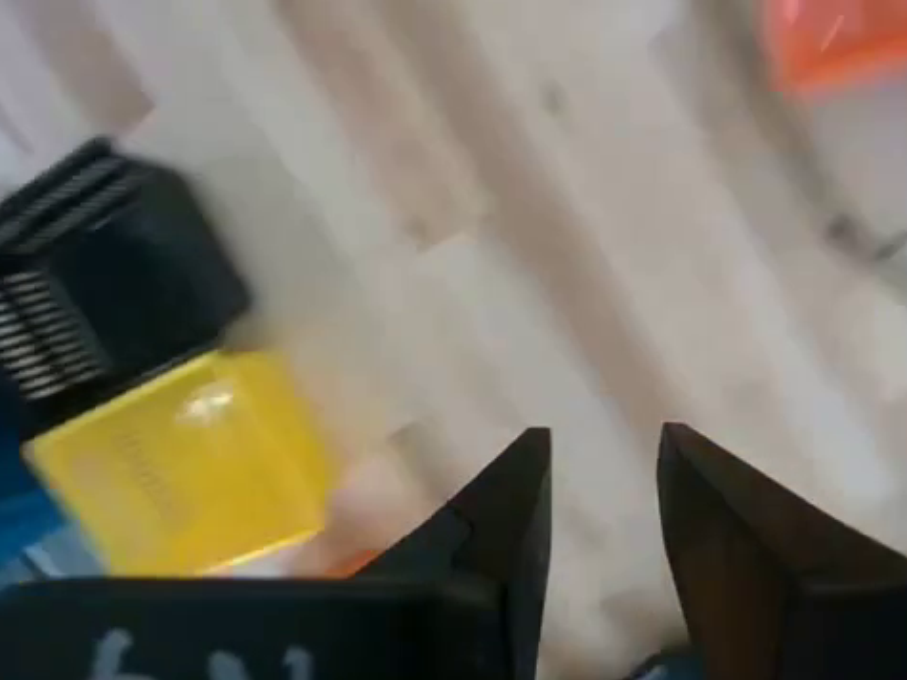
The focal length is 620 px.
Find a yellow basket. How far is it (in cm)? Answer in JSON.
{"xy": [184, 470], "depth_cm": 41.1}
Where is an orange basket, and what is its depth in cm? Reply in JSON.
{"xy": [837, 39], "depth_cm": 25.9}
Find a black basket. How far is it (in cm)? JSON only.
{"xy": [90, 283], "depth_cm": 38.6}
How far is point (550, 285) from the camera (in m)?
0.329
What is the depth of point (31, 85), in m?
0.349
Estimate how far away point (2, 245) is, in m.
0.363
